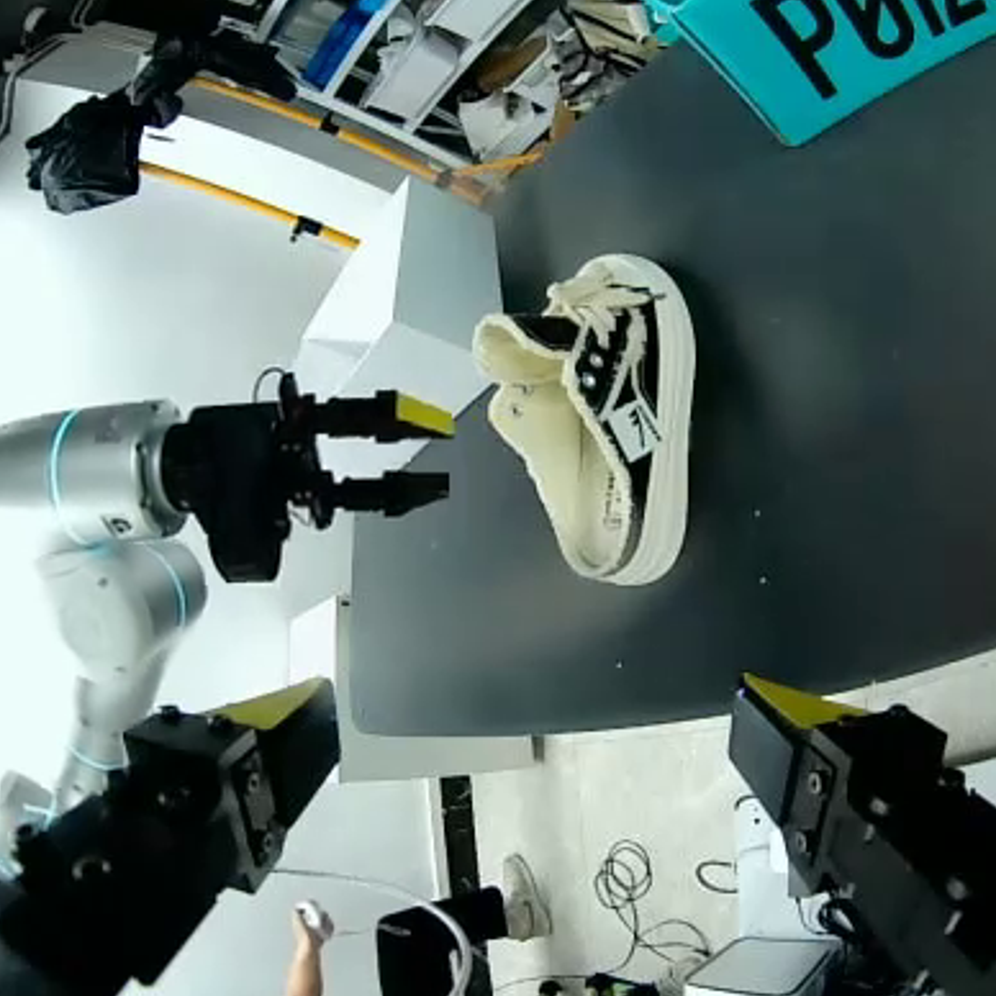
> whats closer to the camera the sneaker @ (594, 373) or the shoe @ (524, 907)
the sneaker
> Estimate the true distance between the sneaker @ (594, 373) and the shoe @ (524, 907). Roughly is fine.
It's about 153 cm.
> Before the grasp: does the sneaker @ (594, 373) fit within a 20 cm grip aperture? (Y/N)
Y
